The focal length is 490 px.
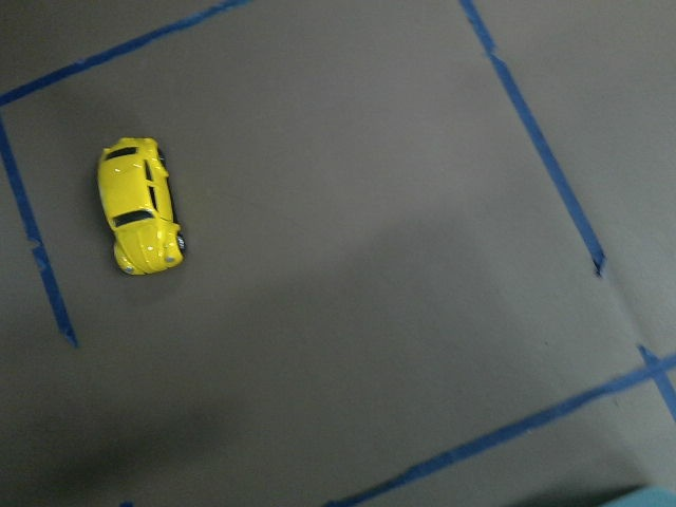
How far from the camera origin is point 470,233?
1.205 ft

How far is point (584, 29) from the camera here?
386mm

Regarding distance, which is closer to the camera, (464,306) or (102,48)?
(464,306)

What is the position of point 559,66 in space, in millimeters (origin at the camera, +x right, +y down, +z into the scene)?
(172, -146, 382)

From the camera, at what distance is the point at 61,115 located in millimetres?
394

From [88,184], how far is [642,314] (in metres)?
0.43

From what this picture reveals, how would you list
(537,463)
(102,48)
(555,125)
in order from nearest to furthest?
(537,463) → (555,125) → (102,48)

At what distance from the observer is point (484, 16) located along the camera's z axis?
391 mm

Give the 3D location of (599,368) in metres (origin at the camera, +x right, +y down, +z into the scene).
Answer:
(0.188, 0.084, 0.352)

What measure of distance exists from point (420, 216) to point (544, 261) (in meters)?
0.10

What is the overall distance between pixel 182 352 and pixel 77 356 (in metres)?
0.08

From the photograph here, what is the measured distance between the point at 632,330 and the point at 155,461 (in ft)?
1.18

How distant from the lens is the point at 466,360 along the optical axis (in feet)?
1.17

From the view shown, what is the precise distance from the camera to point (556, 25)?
387mm

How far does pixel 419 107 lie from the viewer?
382 millimetres

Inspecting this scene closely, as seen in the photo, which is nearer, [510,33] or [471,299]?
[471,299]

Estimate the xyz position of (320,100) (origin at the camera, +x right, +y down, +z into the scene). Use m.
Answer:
(-0.015, -0.120, 0.387)

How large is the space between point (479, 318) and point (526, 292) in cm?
4.0

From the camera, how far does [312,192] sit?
37.7cm

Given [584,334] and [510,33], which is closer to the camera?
[584,334]

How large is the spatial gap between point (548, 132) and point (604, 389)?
0.638 ft

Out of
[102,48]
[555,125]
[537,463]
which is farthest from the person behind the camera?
[102,48]

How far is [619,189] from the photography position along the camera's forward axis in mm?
369
